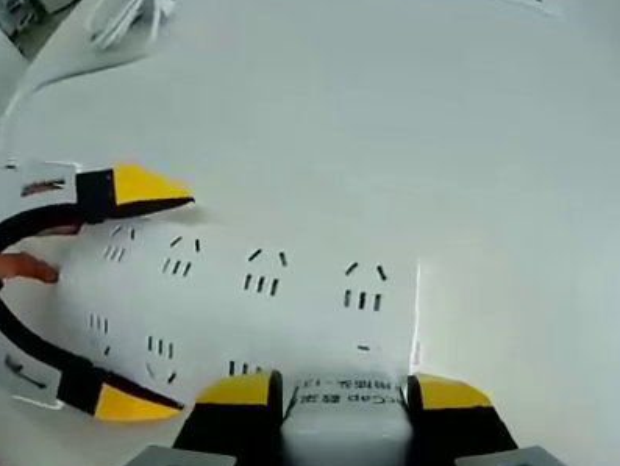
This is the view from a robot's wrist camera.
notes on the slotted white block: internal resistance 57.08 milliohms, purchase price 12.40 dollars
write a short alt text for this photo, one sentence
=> two grippers with yellow-tipped jaws around a white power strip on a white table.
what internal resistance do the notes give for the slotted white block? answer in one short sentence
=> its internal resistance is 57.08 milliohms.
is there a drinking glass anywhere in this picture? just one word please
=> no
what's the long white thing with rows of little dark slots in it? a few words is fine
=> a power strip
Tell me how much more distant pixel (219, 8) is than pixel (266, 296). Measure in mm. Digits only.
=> 121
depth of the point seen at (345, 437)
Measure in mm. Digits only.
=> 70
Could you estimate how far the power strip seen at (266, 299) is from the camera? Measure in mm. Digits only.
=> 149
